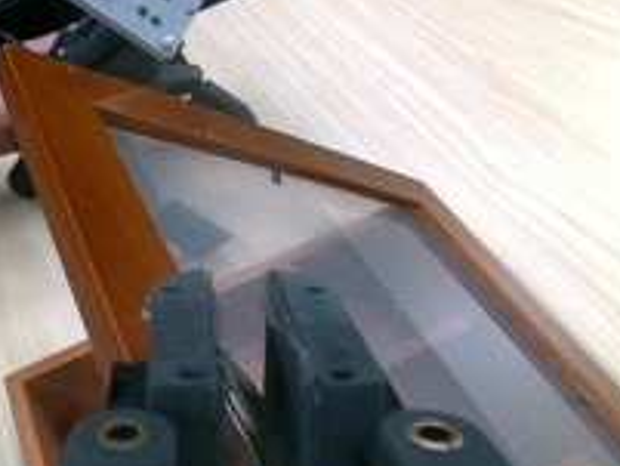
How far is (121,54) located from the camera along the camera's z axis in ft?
1.089

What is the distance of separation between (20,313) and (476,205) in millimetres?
255

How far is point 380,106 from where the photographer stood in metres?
0.443

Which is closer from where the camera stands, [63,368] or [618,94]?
[63,368]

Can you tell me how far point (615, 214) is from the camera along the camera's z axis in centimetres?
37.5

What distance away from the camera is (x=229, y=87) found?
0.465 meters

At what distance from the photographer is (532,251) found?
0.362m

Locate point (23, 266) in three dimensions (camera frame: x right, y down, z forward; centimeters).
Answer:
(-16.7, 1.9, 36.9)

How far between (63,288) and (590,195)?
11.20 inches

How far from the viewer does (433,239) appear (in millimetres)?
338

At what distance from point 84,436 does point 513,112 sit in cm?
40.2

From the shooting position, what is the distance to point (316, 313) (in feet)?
0.308

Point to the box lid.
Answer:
(328, 245)

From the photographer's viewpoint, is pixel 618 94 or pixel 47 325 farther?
pixel 618 94

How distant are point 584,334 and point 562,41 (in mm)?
220

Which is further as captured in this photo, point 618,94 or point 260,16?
point 260,16

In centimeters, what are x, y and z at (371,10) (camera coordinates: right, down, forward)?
(4.0, -15.8, 51.2)

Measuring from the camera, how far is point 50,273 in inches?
14.35
